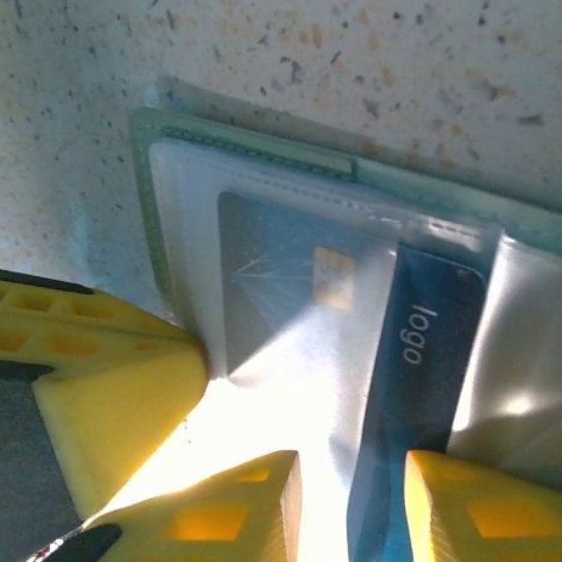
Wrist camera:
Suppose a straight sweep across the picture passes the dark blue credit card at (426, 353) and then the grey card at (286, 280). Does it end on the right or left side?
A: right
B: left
B

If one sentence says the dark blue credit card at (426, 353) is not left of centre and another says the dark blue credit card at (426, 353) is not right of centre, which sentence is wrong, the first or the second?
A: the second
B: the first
A

